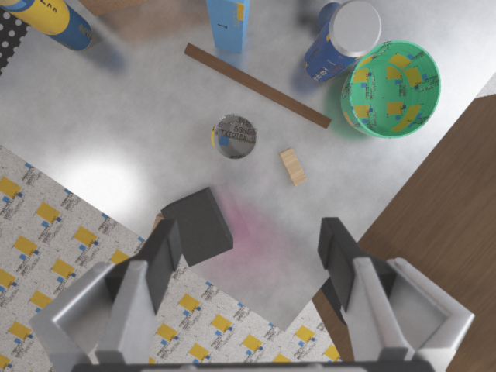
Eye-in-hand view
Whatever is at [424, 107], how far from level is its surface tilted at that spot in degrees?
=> 81
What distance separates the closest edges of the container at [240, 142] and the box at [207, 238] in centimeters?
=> 6
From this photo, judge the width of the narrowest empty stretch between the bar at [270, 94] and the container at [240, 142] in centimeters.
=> 5
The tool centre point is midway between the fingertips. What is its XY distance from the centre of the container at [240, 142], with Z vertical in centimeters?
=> 7
